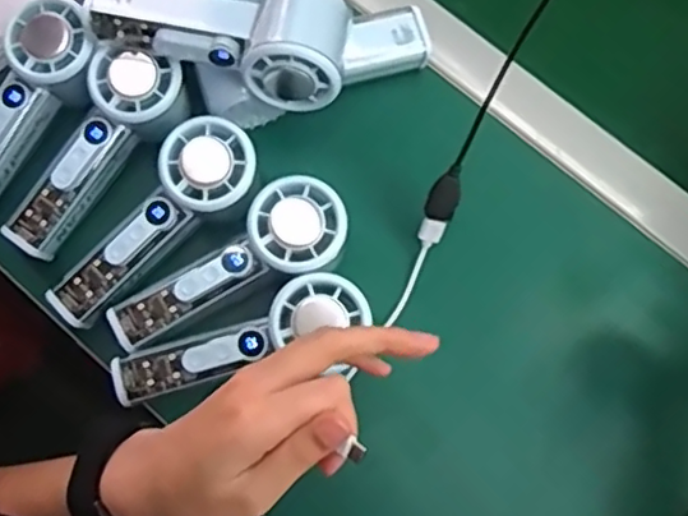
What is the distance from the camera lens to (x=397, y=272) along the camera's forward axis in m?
0.490

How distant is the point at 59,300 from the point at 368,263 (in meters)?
0.196

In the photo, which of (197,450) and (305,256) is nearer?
(197,450)

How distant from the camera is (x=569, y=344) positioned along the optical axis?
1.706 ft

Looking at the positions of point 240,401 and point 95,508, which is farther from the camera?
point 95,508

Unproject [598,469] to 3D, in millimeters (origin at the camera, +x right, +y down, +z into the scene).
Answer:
(160, 134, 497)

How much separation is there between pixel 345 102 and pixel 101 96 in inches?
6.47

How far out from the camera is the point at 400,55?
497 mm

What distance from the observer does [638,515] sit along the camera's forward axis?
18.74 inches

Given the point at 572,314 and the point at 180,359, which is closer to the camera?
the point at 180,359

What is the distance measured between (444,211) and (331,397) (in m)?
0.183

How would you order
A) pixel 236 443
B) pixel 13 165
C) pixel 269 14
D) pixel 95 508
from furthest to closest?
1. pixel 13 165
2. pixel 269 14
3. pixel 95 508
4. pixel 236 443

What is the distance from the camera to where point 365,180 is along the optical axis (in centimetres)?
50.6

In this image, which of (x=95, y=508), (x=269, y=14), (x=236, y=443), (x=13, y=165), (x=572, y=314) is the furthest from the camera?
(x=572, y=314)

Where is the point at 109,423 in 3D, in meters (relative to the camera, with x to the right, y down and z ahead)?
(-0.127, 0.090, 0.401)

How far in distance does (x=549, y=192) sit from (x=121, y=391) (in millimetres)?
305

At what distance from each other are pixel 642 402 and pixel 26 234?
0.400 meters

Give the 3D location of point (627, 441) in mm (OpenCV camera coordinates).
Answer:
(177, 115, 493)

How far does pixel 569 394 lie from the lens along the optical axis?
0.515 metres

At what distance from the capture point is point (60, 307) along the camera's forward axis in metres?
0.444

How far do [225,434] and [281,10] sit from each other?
240mm

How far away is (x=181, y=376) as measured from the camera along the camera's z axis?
437 millimetres

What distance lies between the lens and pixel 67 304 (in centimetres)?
44.2
